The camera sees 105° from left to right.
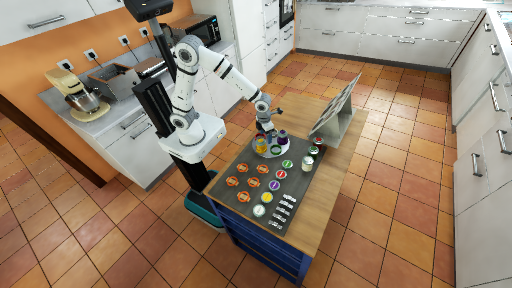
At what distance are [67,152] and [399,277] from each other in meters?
2.995

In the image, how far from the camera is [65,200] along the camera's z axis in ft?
7.186

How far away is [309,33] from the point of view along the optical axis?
12.204ft

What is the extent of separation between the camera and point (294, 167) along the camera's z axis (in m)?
1.092

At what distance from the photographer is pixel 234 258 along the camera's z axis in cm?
163.6

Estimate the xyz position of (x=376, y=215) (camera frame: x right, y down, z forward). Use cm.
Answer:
(106.7, 63.3, 175.9)

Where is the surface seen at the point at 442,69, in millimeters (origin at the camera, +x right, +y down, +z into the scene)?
(2901, -1159, 3089)

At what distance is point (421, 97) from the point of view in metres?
2.785

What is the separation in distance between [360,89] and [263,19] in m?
1.784

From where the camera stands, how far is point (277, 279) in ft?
4.957

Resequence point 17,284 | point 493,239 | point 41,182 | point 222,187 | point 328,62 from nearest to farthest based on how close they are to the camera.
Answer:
point 222,187 → point 493,239 → point 17,284 → point 41,182 → point 328,62

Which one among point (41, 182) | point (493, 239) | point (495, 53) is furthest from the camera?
point (41, 182)

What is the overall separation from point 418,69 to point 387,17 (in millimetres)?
1001

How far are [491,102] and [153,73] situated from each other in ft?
10.075

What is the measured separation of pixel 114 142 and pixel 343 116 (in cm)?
179.5

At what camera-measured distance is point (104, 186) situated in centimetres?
226.9

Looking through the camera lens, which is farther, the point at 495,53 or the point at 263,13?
the point at 263,13

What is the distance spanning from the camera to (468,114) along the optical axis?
2060 mm

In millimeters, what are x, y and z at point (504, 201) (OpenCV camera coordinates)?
(1474, 341, 1178)

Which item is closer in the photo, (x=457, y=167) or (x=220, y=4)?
(x=457, y=167)

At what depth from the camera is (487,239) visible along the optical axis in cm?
119.4

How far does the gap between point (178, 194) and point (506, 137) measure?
270.3cm

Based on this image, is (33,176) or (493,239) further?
(33,176)
